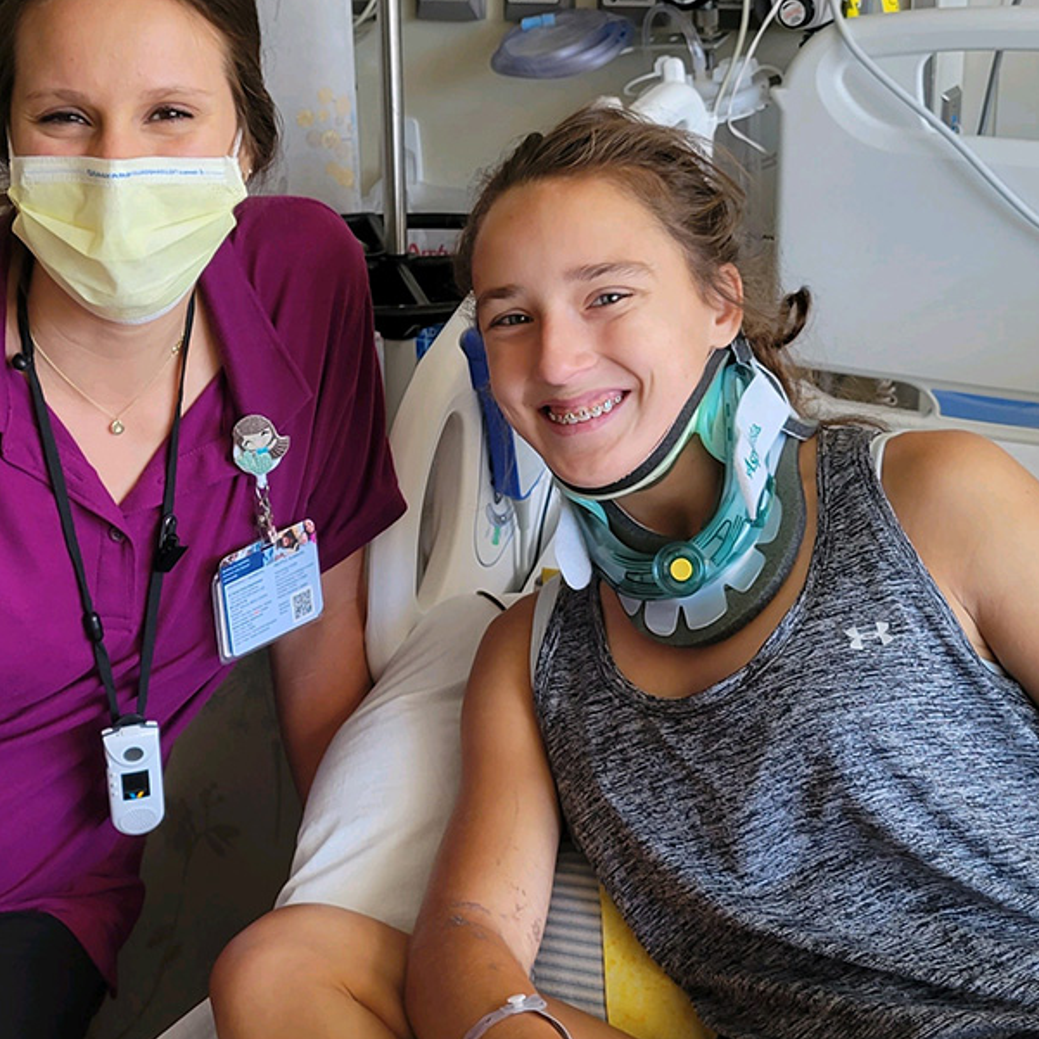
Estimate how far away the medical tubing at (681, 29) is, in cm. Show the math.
Endpoints: (639, 25), (709, 69)
Actual span ≈ 14.5 cm
Span in the image = √((709 − 639)² + (69 − 25)²) = 83 px
Focal length ≈ 1570 px
Distance = focal length × actual span ÷ span in the image = 1570 × 14.5 ÷ 83 = 274.3 cm
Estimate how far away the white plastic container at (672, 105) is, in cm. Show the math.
Endpoints: (633, 100), (713, 138)
Actual span ≈ 11.0 cm
Span in the image = √((713 − 633)² + (138 − 100)²) = 89 px
Distance = focal length × actual span ÷ span in the image = 1570 × 11.0 ÷ 89 = 194.0 cm
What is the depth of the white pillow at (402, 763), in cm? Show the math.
Endpoints: (457, 596), (351, 912)
Actual span ≈ 29.9 cm
Span in the image = √((457 − 351)² + (912 − 596)²) = 333 px
Distance = focal length × actual span ÷ span in the image = 1570 × 29.9 ÷ 333 = 141.0 cm
